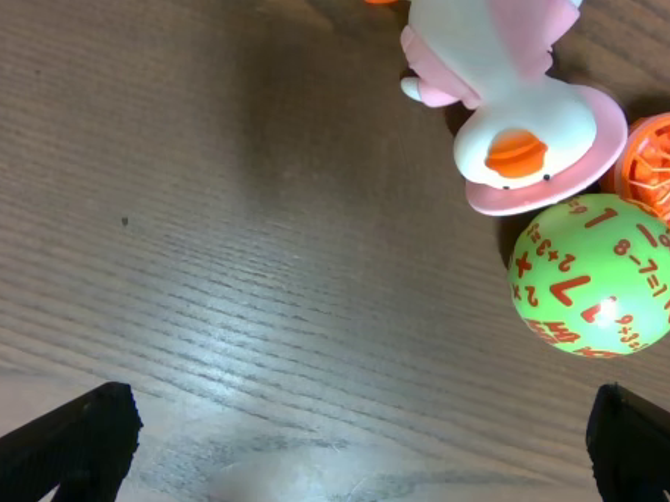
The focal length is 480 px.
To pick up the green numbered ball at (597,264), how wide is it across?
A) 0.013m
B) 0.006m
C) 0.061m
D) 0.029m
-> C)
